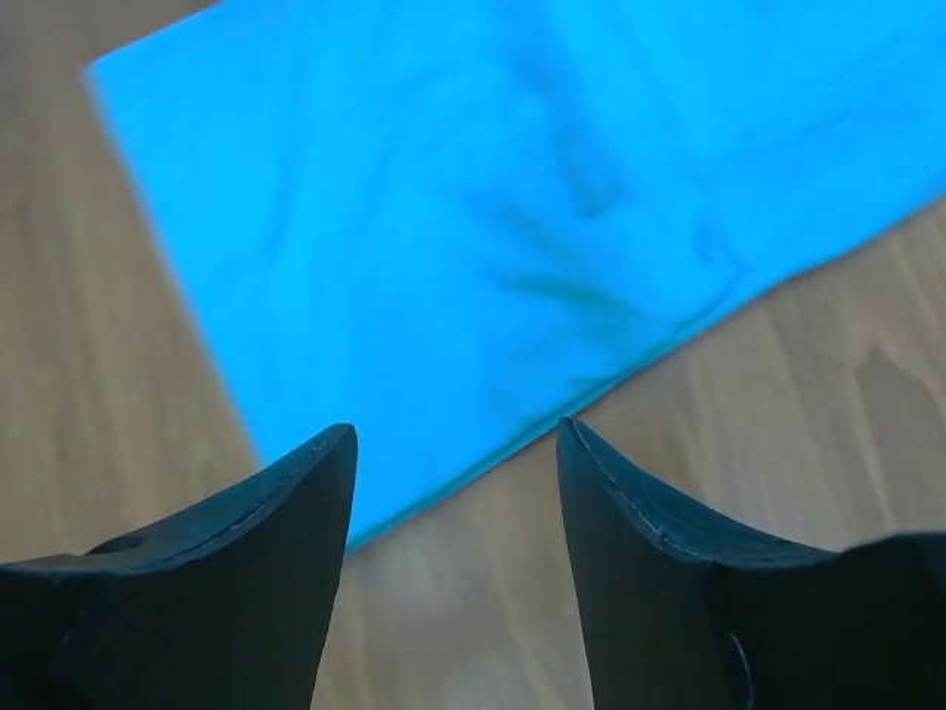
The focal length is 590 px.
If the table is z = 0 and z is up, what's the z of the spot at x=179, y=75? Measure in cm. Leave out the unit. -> 0
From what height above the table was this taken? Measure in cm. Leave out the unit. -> 24
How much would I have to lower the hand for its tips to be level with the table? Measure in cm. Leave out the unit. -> 9
